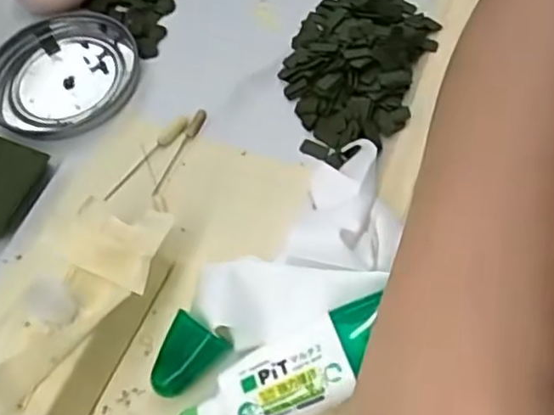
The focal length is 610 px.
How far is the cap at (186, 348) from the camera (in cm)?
24.0
